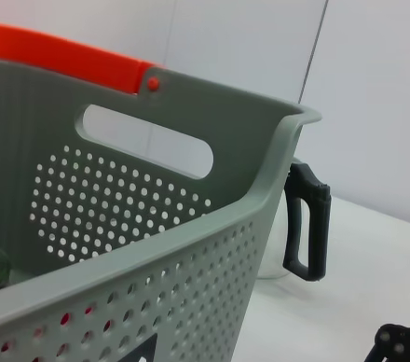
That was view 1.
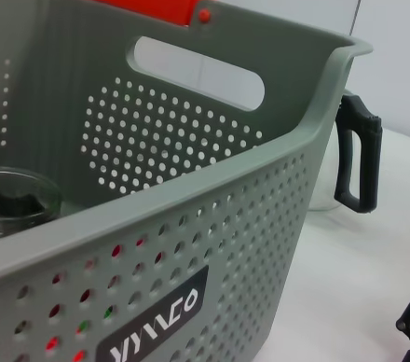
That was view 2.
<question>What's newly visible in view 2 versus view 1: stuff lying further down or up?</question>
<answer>Down.</answer>
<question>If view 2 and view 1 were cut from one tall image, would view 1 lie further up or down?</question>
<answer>Up.</answer>
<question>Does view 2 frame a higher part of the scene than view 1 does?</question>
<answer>No.</answer>
